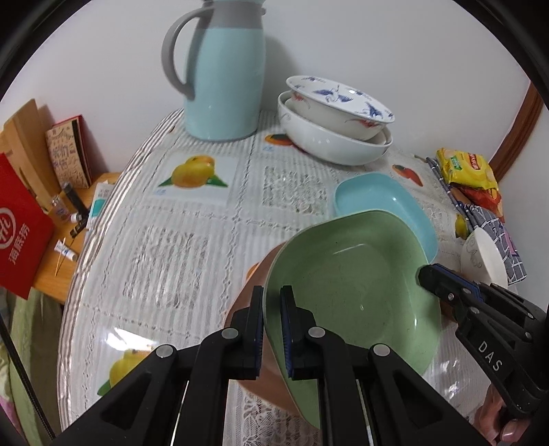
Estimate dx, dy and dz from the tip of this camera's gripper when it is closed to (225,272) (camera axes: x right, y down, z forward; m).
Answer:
(-0.040, -0.004, 0.054)

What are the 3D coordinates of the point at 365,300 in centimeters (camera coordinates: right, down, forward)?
(7.1, 4.6, 14.2)

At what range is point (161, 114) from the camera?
35.7 cm

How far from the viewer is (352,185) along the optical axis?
0.796 feet

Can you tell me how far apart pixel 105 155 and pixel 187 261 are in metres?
0.511

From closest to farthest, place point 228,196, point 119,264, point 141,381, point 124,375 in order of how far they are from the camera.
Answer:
point 141,381 < point 124,375 < point 119,264 < point 228,196

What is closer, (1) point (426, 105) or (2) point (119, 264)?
(2) point (119, 264)

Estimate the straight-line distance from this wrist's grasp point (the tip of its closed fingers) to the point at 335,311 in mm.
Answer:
48

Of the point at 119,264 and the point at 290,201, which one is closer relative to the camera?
the point at 119,264

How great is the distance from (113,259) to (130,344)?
3.41 inches

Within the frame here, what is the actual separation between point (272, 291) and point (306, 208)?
0.481ft

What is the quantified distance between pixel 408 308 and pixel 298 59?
418mm

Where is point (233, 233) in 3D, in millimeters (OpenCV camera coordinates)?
(-37, -5, 206)

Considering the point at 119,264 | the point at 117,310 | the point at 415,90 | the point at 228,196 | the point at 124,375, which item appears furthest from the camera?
the point at 415,90

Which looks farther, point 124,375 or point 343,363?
point 124,375

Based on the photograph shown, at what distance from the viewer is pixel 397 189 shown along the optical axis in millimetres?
254

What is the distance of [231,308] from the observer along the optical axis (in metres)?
0.156

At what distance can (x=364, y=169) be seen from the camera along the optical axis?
310mm

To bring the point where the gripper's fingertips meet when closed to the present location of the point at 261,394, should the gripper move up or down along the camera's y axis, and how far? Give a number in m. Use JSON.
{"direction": "down", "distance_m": 0.069}

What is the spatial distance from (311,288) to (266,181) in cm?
15.8

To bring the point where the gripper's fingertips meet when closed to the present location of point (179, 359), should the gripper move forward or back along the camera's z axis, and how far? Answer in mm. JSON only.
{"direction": "back", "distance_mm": 66}

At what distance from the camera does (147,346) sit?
13.6 centimetres

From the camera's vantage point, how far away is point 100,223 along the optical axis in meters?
0.186

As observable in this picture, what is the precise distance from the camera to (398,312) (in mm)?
143

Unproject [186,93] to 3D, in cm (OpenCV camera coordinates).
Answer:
(-11.5, -19.8, 22.2)

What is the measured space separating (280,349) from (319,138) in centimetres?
24.0

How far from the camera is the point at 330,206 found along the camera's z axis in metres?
0.248
